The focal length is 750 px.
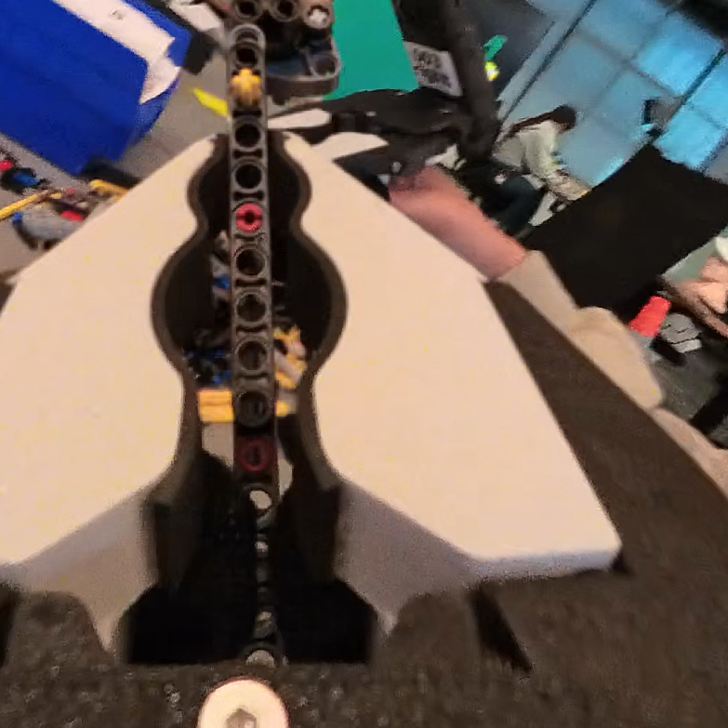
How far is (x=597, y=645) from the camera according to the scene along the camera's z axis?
0.067 m

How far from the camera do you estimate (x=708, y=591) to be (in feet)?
0.236

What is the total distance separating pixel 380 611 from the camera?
0.269ft

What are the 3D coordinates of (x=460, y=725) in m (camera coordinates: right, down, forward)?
(0.005, 0.023, 0.058)

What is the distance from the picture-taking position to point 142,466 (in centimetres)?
7.3

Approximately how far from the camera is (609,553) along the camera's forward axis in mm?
73

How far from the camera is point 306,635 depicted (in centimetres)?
11.9

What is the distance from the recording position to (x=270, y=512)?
0.381 feet

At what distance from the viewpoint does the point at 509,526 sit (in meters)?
0.074

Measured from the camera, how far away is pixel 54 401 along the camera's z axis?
7.7cm
